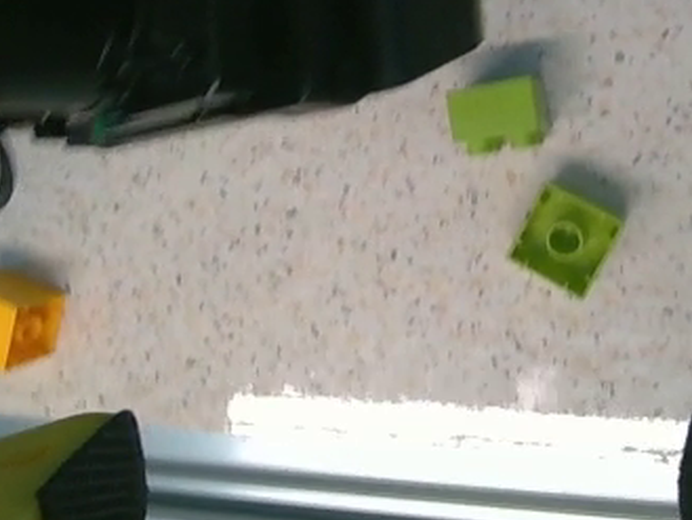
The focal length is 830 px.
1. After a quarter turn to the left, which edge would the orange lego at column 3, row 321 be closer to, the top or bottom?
Bottom.
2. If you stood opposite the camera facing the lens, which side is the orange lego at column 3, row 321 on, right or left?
Right.
